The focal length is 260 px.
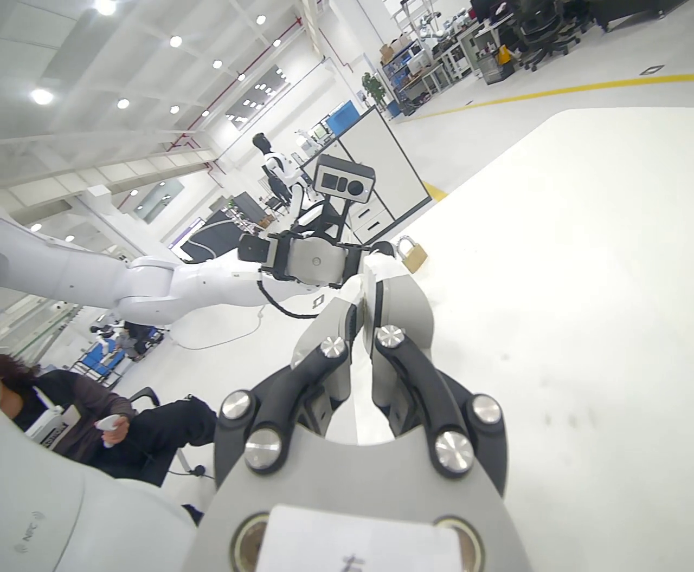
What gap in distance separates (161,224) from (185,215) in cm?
57.6

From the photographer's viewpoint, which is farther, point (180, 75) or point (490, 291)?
point (180, 75)

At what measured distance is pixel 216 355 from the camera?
298.9cm

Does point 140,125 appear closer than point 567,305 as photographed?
No

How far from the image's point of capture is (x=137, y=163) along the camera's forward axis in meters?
4.986

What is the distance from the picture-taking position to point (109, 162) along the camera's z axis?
4.607m

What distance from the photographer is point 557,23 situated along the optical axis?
2745 millimetres

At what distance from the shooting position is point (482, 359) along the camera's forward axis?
264 mm

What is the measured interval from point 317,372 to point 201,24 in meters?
6.083

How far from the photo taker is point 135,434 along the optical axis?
37.62 inches

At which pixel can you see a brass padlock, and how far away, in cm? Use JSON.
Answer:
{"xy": [411, 253], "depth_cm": 44.8}

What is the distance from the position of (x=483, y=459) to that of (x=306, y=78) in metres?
7.102

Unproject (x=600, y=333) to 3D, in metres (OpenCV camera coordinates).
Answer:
(0.213, 0.050, 0.209)

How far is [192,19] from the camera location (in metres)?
3.617

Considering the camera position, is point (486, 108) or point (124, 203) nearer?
point (486, 108)

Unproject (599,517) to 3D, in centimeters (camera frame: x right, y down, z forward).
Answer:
(15.4, 14.9, 13.8)

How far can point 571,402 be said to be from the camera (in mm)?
191

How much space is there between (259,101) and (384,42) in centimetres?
295.6
